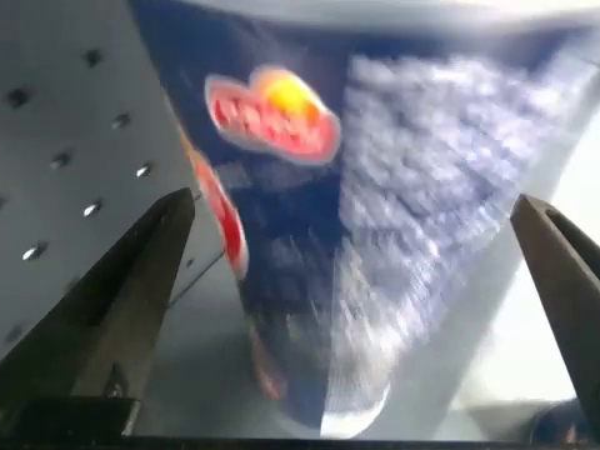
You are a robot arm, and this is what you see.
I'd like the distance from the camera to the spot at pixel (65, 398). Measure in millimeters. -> 66 mm.
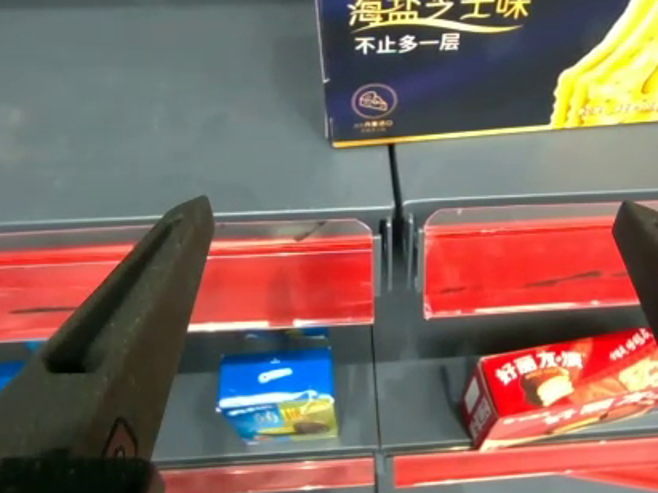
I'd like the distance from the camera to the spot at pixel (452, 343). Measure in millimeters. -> 533 mm.
